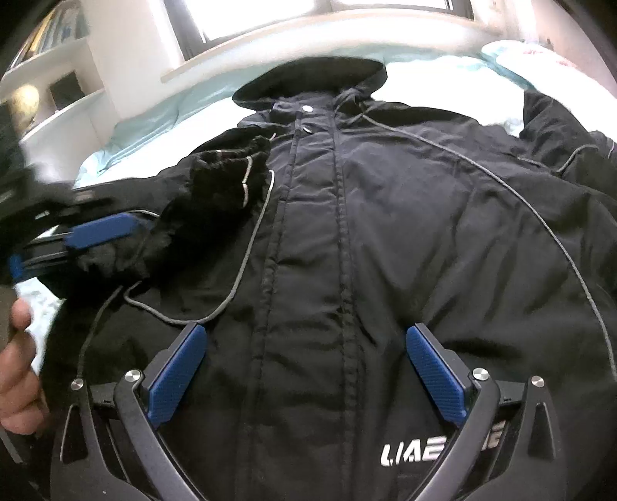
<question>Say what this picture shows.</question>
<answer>It shows a black jacket laid out by a bed, with blue-padded grippers close to it.</answer>
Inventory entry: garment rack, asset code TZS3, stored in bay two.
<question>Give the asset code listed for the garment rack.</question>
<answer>TZS3</answer>
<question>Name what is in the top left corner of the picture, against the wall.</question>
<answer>It is a set of white shelves with books and other items on it.</answer>
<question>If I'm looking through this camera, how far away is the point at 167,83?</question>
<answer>Relative to the camera, the point at 167,83 sits at a depth of 60.2 centimeters.</answer>
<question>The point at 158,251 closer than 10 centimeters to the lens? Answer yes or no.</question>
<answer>no</answer>
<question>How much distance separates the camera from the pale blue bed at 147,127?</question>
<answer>The z-distance from the camera to the pale blue bed at 147,127 is 64.1 centimeters.</answer>
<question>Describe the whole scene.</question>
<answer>A black jacket with a stand-up collar and thin light piping is spread out in front of the camera, with a bed covered in pale blue and white bedding behind it. Gripper jaws with blue pads reach in from the bottom, and another blue-padded device is at the left beside a person's fingers. A window and white shelves are in the background.</answer>
